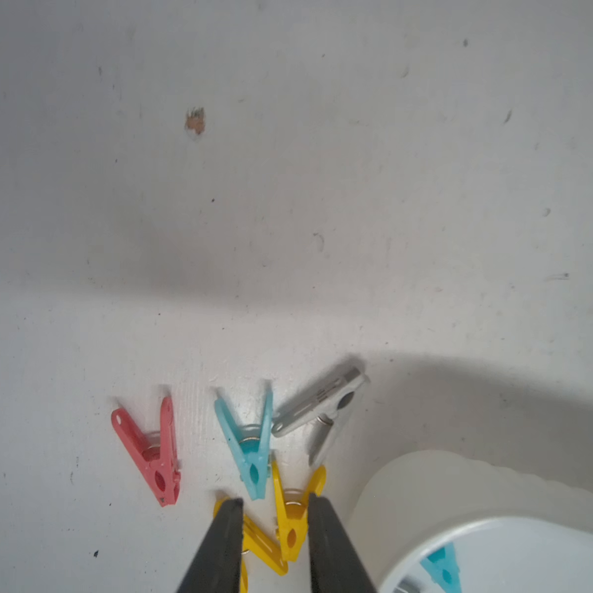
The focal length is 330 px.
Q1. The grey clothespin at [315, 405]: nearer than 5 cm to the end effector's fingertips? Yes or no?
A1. No

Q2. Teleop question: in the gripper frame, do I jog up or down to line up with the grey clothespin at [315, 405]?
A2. down

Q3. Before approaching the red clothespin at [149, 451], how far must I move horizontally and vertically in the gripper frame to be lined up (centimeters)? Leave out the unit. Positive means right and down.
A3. (-5.6, 6.0)

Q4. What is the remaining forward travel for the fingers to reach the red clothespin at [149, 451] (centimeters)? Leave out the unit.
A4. 6.9

